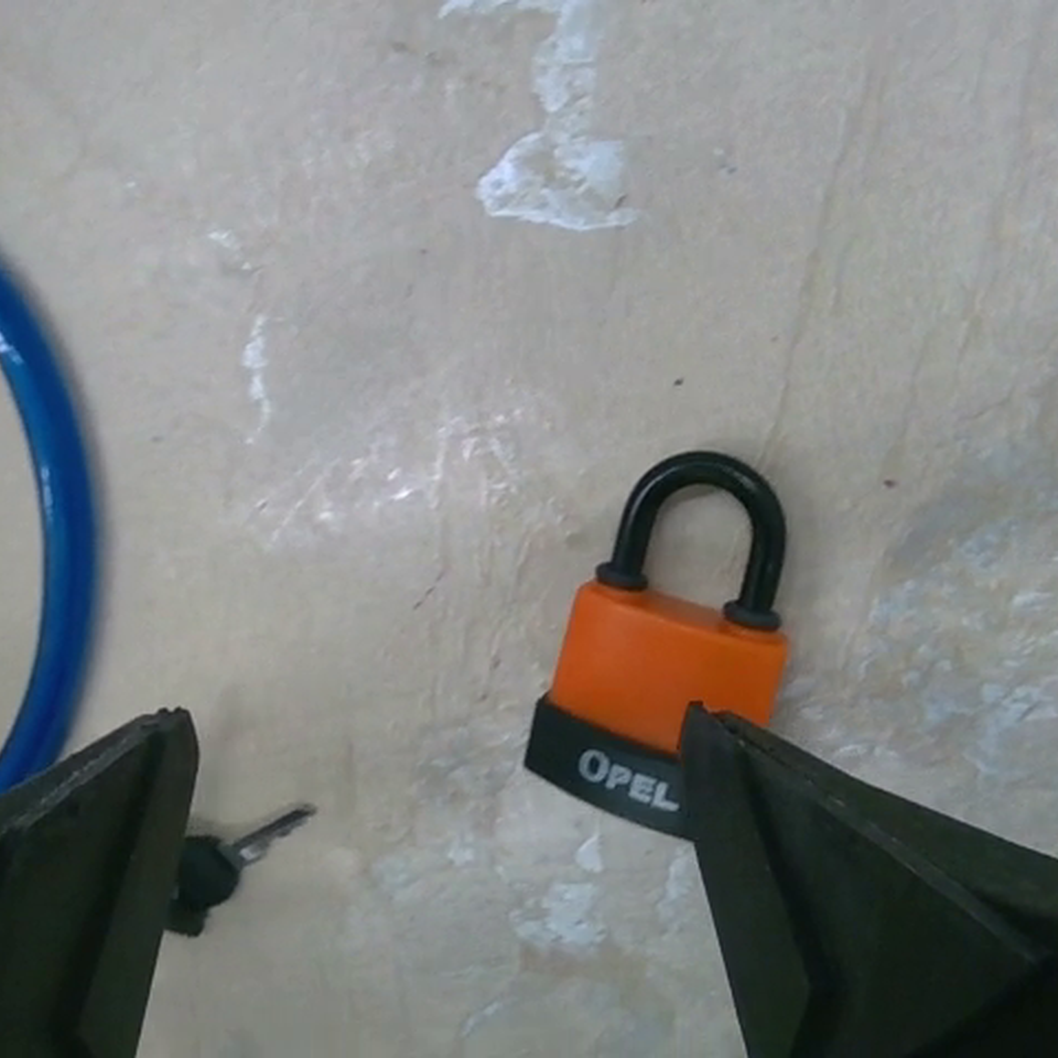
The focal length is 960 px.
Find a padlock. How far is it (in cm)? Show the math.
Position in the image: (657, 655)
Edge pixels: (615, 815), (742, 464)
Size in pixels = √((742 − 615)² + (815 − 464)²) = 373 px
Actual size ≈ 7.2 cm
Distance from the camera = focal length × actual size ÷ size in pixels = 960 × 7.2 ÷ 373 = 18.5 cm
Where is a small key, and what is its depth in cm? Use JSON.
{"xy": [217, 858], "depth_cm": 25.6}
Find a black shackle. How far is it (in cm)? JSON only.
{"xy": [697, 468], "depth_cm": 18.6}
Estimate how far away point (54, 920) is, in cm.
9.4
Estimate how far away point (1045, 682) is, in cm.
17.6
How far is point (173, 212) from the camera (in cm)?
22.4
